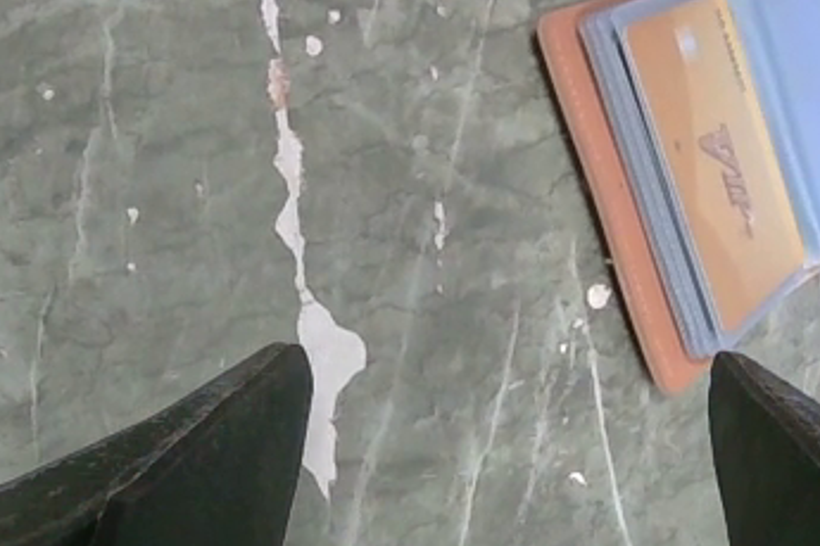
Question: Which lateral side of the gold VIP card, as seen in the photo, are the fingertips on?
Answer: left

Question: Is 8 cm forward too short, in the sense that the gripper's fingertips would stop short of the gold VIP card? Write 1 for yes and 0 for no.
Answer: 1

